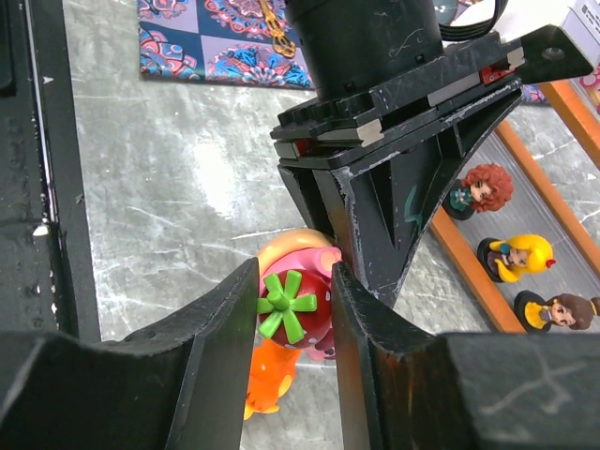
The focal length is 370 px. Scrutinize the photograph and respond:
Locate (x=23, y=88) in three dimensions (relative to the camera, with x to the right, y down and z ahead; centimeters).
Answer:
(-22.9, -10.9, 29.5)

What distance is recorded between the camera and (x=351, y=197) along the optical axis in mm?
133

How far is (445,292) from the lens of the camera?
0.367 m

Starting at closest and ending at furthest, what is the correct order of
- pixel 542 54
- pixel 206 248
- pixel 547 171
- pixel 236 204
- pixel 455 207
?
pixel 542 54
pixel 206 248
pixel 236 204
pixel 455 207
pixel 547 171

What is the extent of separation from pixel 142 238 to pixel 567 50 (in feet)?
0.960

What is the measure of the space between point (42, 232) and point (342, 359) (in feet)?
0.885

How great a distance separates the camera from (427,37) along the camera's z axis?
0.137m

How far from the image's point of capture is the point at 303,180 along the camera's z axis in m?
0.172

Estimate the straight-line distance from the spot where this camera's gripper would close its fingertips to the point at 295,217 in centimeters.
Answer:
19.2

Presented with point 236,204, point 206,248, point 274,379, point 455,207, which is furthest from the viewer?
point 455,207

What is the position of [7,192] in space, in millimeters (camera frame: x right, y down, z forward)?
(-221, -23, 268)

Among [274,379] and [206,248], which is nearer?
[274,379]

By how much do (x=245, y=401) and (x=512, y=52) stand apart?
0.531 feet

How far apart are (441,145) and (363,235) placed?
0.172 ft

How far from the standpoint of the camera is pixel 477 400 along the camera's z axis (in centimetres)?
3.0

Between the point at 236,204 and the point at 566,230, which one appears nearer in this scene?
the point at 236,204

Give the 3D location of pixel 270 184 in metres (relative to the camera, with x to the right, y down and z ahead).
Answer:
(-0.034, -0.036, 0.342)

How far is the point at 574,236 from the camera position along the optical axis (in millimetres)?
440

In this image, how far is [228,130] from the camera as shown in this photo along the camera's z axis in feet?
1.132

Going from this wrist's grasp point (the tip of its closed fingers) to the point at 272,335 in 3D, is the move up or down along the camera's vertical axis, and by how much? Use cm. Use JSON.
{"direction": "down", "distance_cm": 2.2}

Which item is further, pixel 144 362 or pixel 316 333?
pixel 316 333

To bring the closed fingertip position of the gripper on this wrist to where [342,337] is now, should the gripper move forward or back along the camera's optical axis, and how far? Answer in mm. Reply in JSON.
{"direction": "back", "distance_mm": 56}

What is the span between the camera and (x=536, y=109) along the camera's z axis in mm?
515

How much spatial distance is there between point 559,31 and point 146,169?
28.9 cm

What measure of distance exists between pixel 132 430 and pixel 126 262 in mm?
256

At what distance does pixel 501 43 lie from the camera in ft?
0.462

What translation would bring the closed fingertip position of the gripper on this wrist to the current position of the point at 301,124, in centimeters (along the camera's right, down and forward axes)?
(0.3, -6.0, 0.7)
